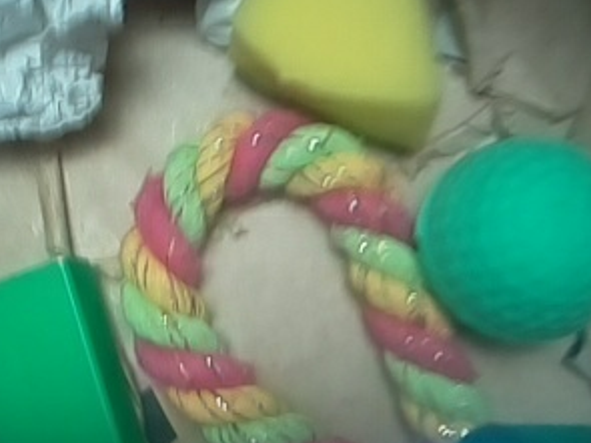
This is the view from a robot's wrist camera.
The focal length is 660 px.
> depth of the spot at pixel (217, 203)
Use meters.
around 0.151 meters
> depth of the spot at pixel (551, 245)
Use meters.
around 0.127 meters
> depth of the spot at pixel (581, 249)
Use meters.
around 0.127 meters
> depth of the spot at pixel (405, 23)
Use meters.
around 0.138 meters
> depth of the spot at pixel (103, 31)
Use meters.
around 0.130 meters
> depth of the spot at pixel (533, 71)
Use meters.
around 0.167 meters
